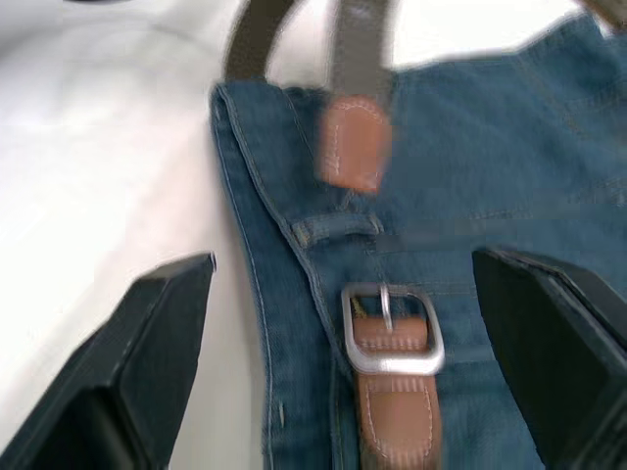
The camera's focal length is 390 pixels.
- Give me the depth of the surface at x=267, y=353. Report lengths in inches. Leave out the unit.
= 5.8
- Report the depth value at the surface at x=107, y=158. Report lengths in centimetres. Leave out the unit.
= 21.3
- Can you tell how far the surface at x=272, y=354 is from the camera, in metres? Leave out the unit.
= 0.148
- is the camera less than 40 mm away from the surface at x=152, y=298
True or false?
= false
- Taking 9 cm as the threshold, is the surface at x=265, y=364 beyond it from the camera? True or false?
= true
